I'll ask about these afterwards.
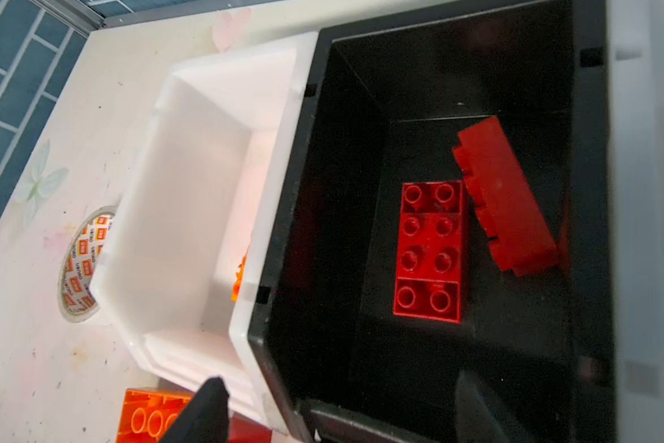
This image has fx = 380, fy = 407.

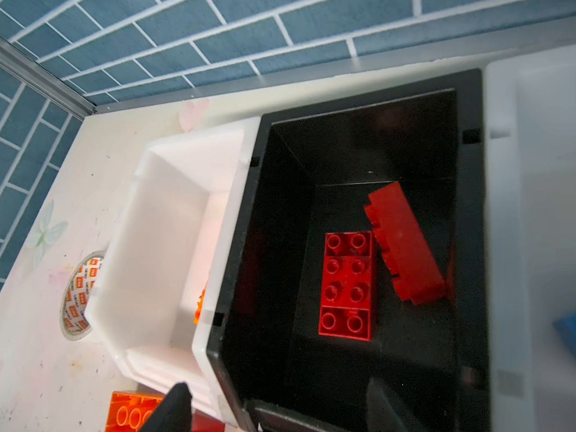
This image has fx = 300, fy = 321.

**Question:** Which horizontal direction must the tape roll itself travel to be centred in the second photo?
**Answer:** right

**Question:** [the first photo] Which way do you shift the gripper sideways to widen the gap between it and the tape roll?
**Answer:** right

